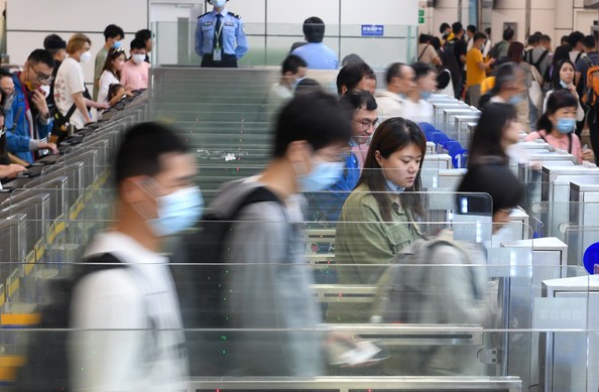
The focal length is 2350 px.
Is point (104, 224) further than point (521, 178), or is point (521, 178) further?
point (521, 178)

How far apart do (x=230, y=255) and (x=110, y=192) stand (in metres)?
4.01

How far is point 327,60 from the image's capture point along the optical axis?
67.0 feet

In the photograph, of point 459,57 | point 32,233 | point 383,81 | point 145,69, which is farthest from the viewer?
point 459,57

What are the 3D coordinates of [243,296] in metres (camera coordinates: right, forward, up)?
(-0.13, 5.66, -0.24)

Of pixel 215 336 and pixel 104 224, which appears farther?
pixel 104 224

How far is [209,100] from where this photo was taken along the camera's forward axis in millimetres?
18502

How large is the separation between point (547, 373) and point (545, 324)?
3.60 ft

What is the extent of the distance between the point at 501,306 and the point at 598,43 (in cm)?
2496

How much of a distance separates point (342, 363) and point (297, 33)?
1996cm

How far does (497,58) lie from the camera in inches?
1315

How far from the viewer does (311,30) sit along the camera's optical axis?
2056 centimetres

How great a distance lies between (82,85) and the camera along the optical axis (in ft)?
71.9

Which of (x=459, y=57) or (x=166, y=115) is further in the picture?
(x=459, y=57)

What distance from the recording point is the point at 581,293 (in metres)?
6.80

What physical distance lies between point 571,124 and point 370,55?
38.9 ft

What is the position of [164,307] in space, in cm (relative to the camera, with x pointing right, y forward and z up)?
(-26, 458, -22)

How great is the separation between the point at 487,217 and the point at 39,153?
497 inches

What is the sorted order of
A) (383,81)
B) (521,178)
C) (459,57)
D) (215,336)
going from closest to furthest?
(215,336), (521,178), (383,81), (459,57)

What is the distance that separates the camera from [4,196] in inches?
414

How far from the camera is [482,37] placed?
36.4 meters

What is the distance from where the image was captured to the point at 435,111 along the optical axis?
18.8m

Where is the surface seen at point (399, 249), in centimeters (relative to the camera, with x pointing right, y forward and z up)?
(33, 767, -17)
